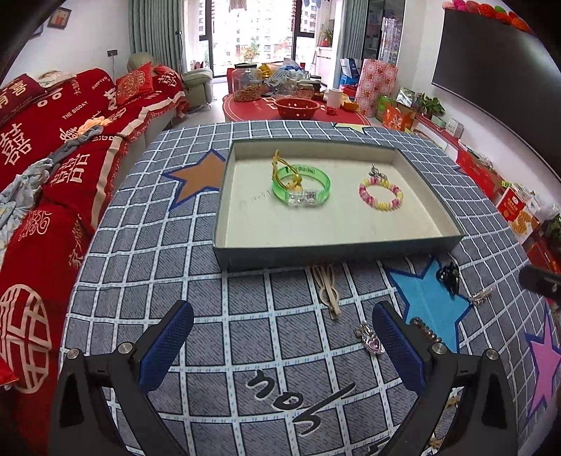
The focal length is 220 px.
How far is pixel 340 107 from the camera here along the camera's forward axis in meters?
0.956

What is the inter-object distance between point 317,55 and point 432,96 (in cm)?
277.8

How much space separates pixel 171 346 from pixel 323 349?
11.9cm

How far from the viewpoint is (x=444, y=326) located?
16.4cm

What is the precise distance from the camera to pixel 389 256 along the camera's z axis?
0.686ft

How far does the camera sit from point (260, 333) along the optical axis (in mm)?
164

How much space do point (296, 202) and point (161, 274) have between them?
172 mm

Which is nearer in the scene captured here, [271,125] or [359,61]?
[271,125]

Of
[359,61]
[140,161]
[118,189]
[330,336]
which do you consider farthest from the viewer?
[359,61]

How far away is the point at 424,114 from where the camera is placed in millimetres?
1701

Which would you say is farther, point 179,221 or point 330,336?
point 179,221

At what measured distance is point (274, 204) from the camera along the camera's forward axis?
0.256 m

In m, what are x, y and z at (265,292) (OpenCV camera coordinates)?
(-0.016, 0.046, 0.188)

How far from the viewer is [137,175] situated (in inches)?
11.85

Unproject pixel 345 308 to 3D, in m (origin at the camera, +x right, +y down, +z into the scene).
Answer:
(0.056, 0.060, 0.180)

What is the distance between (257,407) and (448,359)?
0.439 ft

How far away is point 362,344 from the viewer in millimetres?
159

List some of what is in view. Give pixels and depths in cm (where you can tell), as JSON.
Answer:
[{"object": "pink pendant", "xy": [368, 338], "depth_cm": 15.9}, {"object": "red round table", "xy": [251, 110], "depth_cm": 84.6}, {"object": "gold bangle", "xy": [280, 168]}, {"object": "shallow grey box", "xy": [224, 196]}, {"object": "green bangle", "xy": [301, 184]}, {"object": "red-covered sofa", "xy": [52, 147]}]
